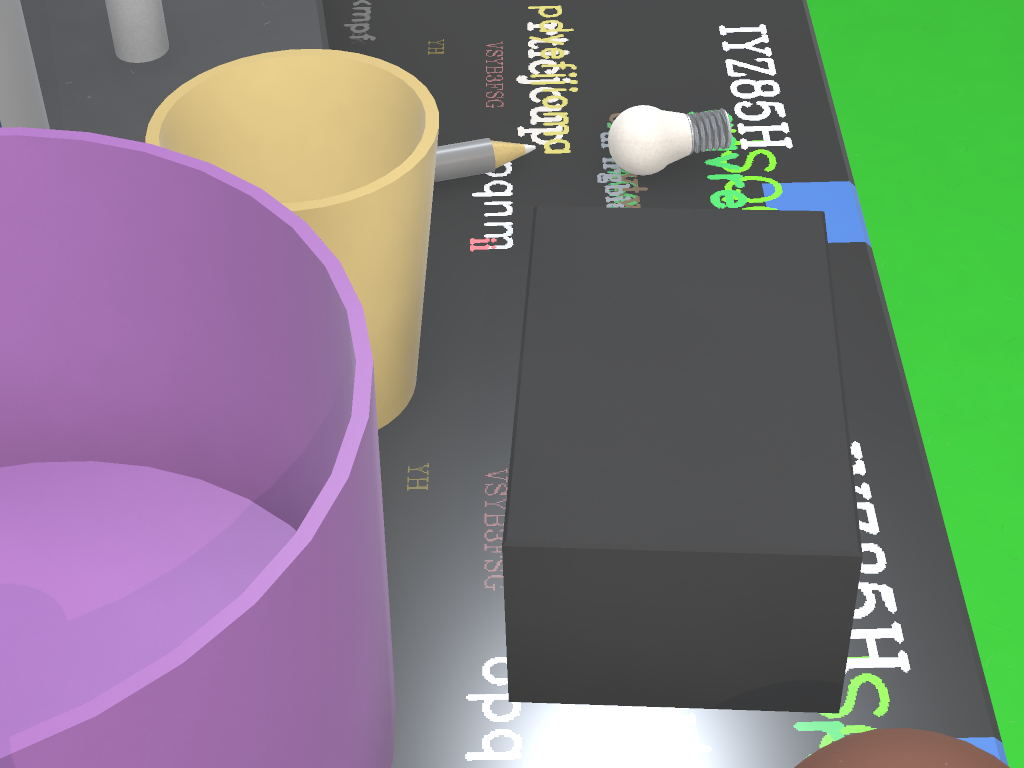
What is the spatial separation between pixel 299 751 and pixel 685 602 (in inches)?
3.40

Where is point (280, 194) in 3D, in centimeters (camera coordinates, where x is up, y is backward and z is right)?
(4.7, -44.5, -5.7)

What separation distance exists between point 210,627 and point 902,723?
16.5 centimetres

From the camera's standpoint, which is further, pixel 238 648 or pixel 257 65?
pixel 257 65

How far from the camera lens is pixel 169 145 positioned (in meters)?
0.410

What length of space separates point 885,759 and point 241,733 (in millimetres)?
106

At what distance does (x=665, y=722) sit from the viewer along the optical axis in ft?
1.222

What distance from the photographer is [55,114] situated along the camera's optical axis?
1.722ft

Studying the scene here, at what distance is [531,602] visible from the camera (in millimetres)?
355

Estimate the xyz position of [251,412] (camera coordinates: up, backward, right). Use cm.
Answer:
(-0.6, -39.7, -5.8)

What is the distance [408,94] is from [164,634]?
0.442ft

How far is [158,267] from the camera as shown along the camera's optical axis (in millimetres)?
385

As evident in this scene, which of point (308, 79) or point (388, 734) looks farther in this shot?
point (308, 79)

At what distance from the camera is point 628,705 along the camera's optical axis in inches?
14.75

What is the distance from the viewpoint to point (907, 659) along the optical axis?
1.258 ft

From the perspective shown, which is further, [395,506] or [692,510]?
[395,506]

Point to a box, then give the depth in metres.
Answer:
(680, 465), 0.359 metres

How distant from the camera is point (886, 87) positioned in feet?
7.380
